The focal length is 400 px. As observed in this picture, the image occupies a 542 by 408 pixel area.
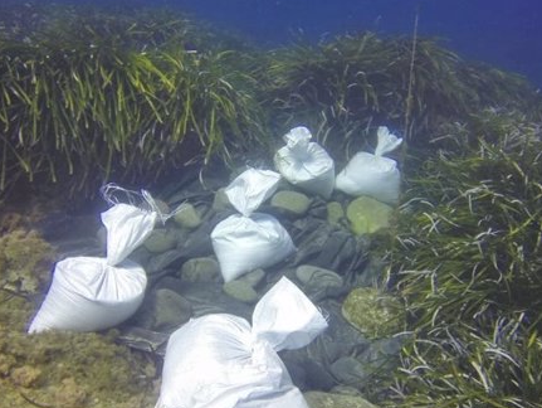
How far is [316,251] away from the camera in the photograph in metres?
3.79

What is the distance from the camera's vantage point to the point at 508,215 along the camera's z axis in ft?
10.5

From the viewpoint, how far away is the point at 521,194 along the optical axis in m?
3.48

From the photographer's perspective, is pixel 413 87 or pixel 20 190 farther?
pixel 413 87

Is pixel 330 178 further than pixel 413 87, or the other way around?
pixel 413 87

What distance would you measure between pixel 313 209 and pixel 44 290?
2524 millimetres

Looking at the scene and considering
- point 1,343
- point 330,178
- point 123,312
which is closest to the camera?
point 1,343

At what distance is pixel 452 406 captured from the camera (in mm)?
2269

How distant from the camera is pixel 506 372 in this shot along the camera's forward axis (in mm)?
2300

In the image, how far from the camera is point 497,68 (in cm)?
737

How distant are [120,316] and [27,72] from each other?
231 cm

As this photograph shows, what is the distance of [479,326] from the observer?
2.69 metres

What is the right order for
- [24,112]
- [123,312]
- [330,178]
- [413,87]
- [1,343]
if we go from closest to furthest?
[1,343] < [123,312] < [24,112] < [330,178] < [413,87]

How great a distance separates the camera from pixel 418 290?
308cm

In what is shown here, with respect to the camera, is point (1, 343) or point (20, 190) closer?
point (1, 343)

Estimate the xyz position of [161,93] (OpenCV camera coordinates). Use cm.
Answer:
(-104, -103, 394)

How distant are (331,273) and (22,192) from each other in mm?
2892

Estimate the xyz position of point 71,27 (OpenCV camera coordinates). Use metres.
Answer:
(-2.66, -2.32, 5.59)

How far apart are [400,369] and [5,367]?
241 centimetres

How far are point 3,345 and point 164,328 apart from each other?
3.58 ft

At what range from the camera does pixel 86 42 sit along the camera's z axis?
4.18 m

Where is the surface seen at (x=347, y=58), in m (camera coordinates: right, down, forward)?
(0.95, -1.77, 5.19)

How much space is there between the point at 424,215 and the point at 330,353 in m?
1.43
